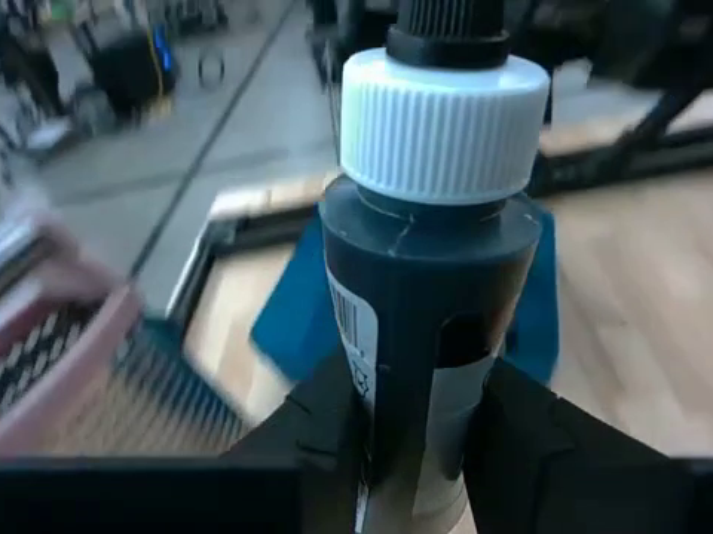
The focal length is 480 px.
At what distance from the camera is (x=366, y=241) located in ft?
0.206

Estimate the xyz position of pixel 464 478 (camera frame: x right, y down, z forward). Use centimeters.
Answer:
(2.0, 3.9, 8.8)

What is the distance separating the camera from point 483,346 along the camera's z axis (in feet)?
0.225

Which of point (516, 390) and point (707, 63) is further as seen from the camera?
point (707, 63)

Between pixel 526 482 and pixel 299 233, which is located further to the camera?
pixel 299 233

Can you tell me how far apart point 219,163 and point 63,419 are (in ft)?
9.694

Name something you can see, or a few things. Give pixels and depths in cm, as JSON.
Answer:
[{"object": "dark bottle", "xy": [419, 341], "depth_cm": 6.6}, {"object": "white ribbed cap", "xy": [443, 126], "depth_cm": 5.4}]

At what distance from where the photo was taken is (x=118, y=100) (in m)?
3.860

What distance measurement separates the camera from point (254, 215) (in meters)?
0.672

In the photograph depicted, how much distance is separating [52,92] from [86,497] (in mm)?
4749

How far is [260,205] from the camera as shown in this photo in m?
0.713

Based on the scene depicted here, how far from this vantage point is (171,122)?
3800 mm

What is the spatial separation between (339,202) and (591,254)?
1.577ft

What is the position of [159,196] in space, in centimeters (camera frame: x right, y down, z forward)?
(-116.4, -41.8, 286.6)

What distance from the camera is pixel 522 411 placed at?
0.229 feet

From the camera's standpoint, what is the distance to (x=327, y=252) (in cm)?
7.0

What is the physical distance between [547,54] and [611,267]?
285mm

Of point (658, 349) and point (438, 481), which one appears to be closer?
point (438, 481)
